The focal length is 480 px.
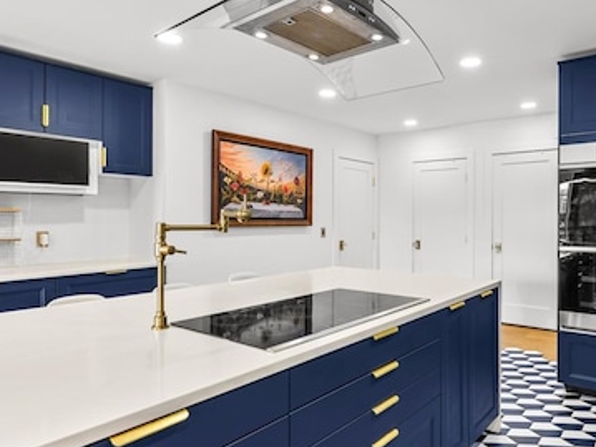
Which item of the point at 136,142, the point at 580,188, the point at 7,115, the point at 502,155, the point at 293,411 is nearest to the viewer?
the point at 293,411

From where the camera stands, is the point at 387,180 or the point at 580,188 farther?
the point at 387,180

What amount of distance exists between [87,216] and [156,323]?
10.1 feet

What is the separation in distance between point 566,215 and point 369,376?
2185 mm

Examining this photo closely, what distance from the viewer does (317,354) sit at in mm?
1358

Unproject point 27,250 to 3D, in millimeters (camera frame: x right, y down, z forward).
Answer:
(-2012, 199, 4047)

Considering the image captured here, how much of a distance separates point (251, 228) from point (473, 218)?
8.74ft

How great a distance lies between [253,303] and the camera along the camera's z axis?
207 cm

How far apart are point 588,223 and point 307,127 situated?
337 cm

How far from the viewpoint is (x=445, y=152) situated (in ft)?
19.2

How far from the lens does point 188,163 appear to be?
4439 mm

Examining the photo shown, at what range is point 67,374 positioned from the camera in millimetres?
1183

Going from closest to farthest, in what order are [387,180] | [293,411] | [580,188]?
[293,411] < [580,188] < [387,180]

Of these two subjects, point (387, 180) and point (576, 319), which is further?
point (387, 180)

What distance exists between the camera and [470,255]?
5.65 m

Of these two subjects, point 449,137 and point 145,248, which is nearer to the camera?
point 145,248

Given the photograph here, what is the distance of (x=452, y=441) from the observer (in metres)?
2.13

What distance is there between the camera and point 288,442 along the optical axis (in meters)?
1.27

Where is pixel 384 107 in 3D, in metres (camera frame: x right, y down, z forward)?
(0.91, -1.20, 4.90)

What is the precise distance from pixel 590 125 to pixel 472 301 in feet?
5.18

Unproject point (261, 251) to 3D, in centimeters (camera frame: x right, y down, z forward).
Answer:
(-34, 29, 508)

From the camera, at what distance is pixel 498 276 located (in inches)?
209

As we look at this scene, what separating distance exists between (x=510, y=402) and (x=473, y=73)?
8.17 feet
